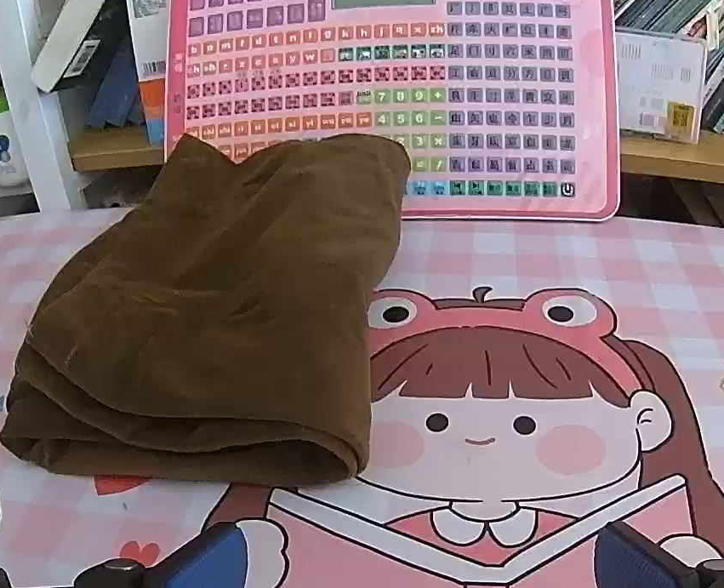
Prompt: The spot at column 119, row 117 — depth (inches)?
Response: I'd say 21.5 inches.

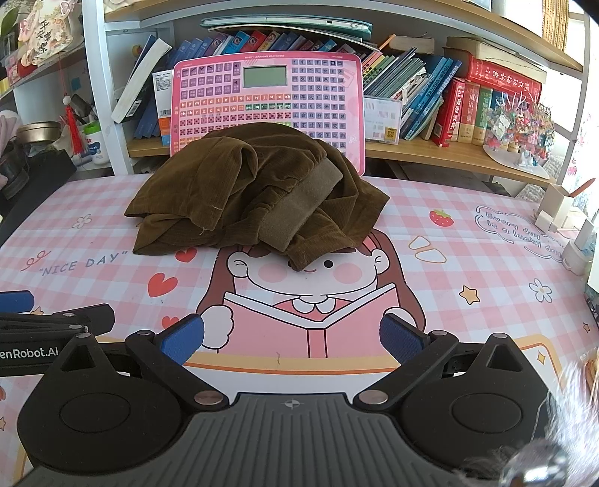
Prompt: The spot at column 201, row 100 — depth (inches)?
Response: I'd say 15.0 inches.

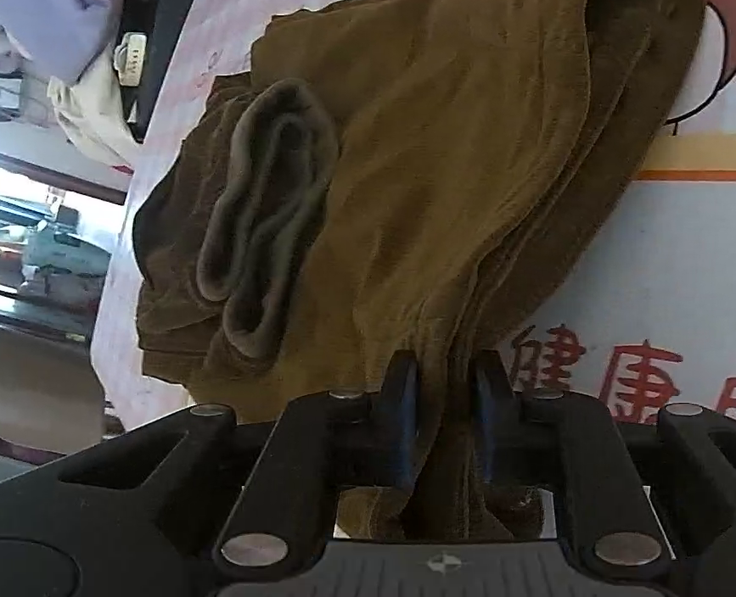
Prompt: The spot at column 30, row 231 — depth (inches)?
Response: I'd say 146.3 inches.

